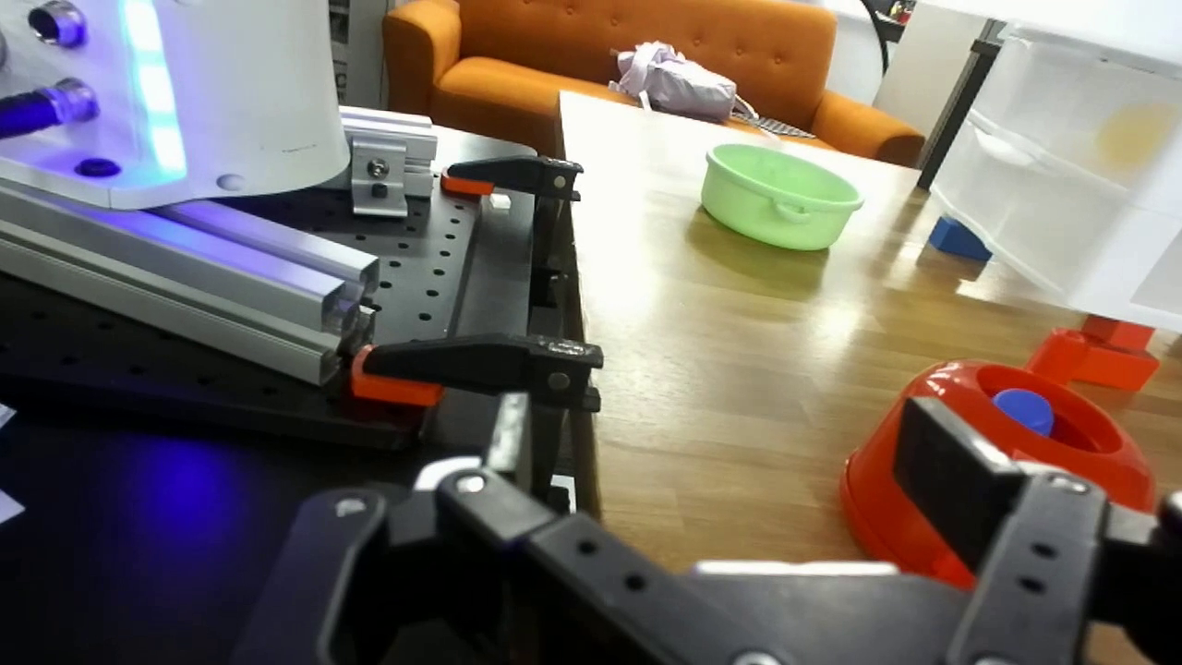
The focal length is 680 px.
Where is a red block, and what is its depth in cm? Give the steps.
Position in the image: (1115, 368)
Edge pixels: (1087, 382), (1100, 338)
Size in the image = sqrt((1100 - 1087)^2 + (382 - 338)^2) = 46 px
Physical size: about 3.5 cm
Depth = focal length * physical size / size in the image = 680 * 3.5 / 46 = 51.7 cm
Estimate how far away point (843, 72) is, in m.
3.25
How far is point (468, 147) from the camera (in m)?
0.62
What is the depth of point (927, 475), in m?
0.15
